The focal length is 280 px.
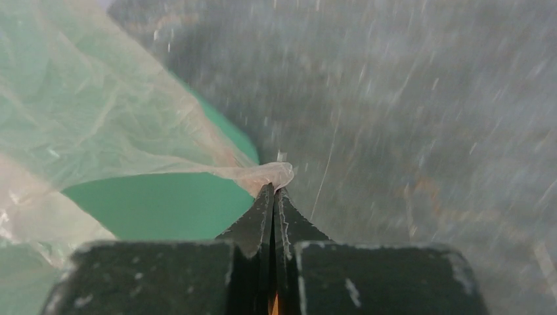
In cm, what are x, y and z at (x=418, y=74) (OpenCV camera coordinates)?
(12.6, -7.5, 25.2)

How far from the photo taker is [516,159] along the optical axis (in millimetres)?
206

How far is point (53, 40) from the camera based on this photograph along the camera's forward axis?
0.241 meters

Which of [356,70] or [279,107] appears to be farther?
[279,107]

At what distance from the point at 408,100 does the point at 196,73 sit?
26.9 cm

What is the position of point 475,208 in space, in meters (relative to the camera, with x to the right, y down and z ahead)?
(0.148, 0.037, 0.211)

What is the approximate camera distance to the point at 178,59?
40.7 cm

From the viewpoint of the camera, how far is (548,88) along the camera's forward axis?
0.207 m

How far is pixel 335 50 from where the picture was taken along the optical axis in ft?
0.967

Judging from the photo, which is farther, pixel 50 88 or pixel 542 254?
pixel 50 88

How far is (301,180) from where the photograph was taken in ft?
0.915

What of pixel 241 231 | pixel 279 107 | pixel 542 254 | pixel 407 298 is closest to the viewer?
pixel 407 298

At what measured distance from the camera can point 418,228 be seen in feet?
0.735

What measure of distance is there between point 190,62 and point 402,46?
27.3cm

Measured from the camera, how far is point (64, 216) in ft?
0.805

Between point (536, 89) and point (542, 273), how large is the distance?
0.132 metres

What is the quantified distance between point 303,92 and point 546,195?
8.39 inches

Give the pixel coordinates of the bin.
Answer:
(164,203)
